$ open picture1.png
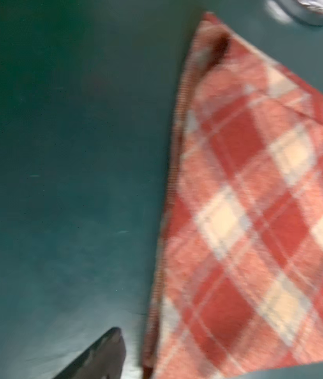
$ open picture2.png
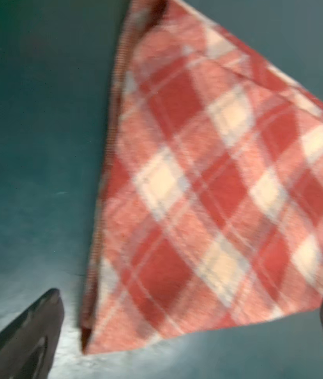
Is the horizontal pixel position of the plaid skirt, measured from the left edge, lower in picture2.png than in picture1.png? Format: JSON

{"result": "yes"}

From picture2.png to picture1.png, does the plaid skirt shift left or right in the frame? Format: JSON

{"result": "right"}

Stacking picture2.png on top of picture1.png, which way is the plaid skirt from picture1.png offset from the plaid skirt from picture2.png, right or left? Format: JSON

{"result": "right"}

